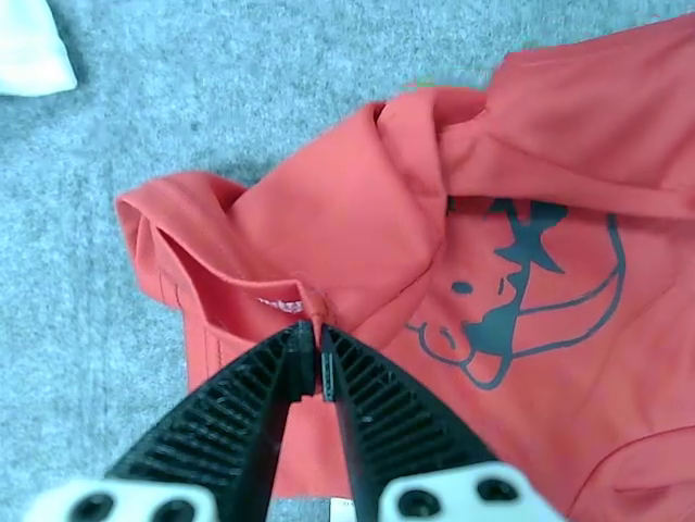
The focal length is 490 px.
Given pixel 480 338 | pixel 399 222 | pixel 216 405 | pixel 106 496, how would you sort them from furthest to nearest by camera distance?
1. pixel 480 338
2. pixel 399 222
3. pixel 216 405
4. pixel 106 496

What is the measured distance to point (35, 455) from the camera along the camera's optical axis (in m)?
0.236

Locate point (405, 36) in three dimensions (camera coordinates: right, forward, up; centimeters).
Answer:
(3.3, 23.2, 10.2)

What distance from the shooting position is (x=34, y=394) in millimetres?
235

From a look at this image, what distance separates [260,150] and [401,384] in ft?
0.515

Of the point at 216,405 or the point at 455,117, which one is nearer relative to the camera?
the point at 216,405

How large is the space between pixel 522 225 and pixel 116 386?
20.4 cm

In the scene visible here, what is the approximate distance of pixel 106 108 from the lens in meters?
0.228

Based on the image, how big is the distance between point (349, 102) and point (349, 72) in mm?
14

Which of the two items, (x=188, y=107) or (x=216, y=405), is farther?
(x=188, y=107)

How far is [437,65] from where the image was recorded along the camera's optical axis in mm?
232

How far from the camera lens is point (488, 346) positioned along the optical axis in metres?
0.227

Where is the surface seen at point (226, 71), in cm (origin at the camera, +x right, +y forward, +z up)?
(-5.0, 23.0, 8.5)

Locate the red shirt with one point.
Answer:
(434, 250)

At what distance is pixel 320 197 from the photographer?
0.183 m

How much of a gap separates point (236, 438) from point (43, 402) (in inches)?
7.57

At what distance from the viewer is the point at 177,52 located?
0.752ft

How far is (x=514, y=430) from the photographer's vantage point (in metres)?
0.226
